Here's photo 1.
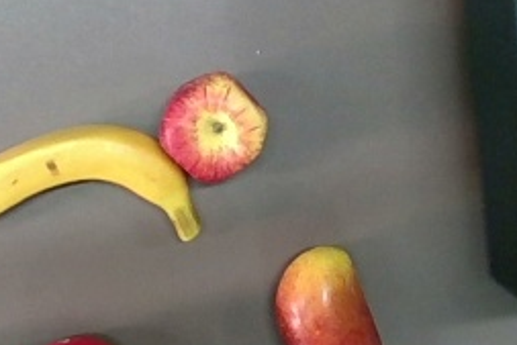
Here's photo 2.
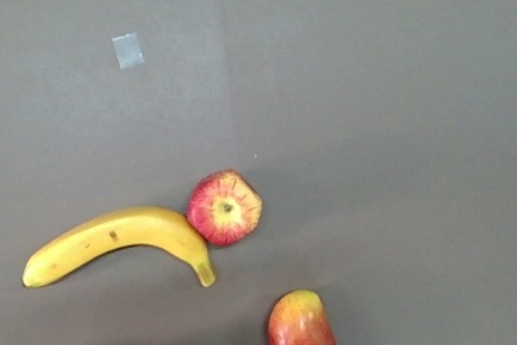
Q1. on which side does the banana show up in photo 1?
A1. Left.

